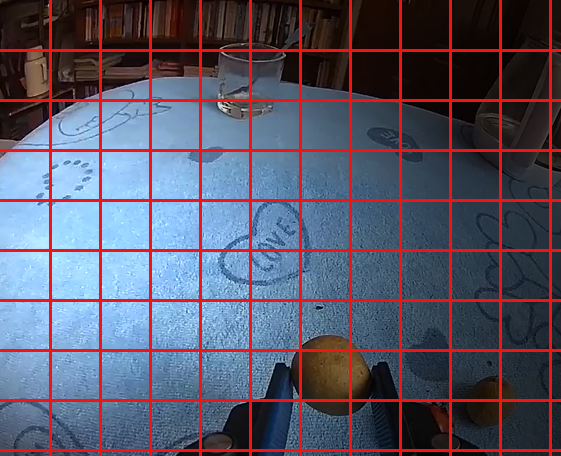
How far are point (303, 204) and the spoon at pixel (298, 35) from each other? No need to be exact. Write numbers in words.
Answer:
eight inches
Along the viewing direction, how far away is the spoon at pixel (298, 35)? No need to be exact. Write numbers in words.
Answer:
fourteen inches
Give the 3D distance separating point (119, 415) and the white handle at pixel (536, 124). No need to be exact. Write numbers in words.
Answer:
seventeen inches
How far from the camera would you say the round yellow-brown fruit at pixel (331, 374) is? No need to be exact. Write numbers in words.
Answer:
four inches
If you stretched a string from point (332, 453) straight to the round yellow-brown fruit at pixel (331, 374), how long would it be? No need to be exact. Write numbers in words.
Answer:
three inches
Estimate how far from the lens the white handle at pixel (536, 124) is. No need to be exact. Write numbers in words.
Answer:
twelve inches
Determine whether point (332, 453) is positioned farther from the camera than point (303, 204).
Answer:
no
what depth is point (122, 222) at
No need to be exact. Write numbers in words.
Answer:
ten inches
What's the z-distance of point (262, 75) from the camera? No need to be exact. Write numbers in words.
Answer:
fifteen inches
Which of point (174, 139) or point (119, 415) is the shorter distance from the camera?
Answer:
point (119, 415)
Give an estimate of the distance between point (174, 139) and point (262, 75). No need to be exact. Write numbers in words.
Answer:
five inches
